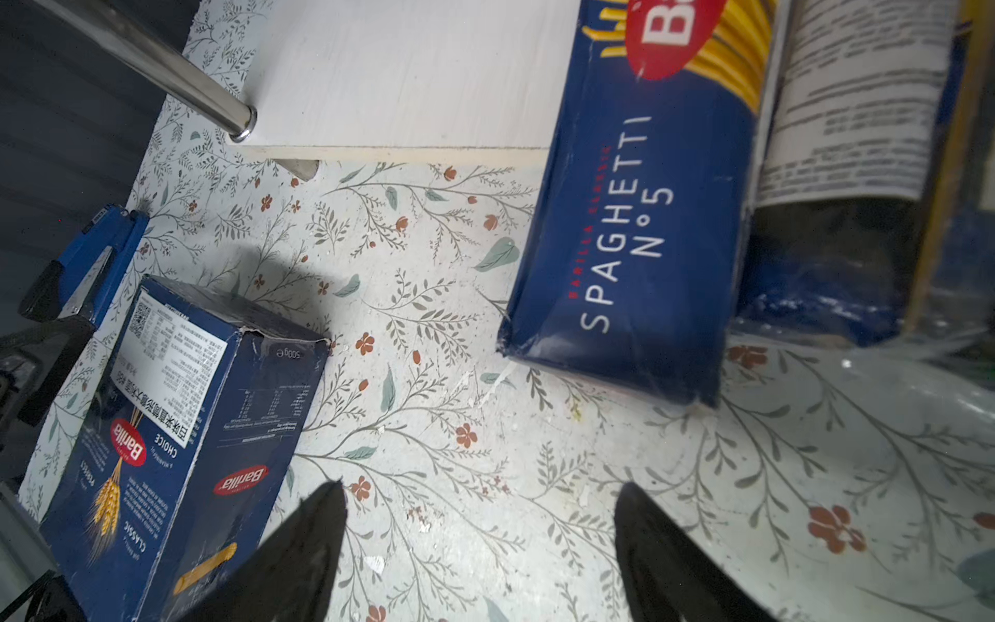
Judged by distance to the camera, the wide Barilla carton at (x=623, y=294) versus the Spaghetti box at (x=153, y=521) is closer.
Looking at the Spaghetti box at (x=153, y=521), you'd find the gripper off to the right in this shot.
With respect to the wide Barilla carton at (x=623, y=294), the Spaghetti box at (x=153, y=521) is positioned to the left in the frame.
Toward the Spaghetti box at (x=153, y=521), the wide Barilla carton at (x=623, y=294) must move in the image in this vertical direction: down.
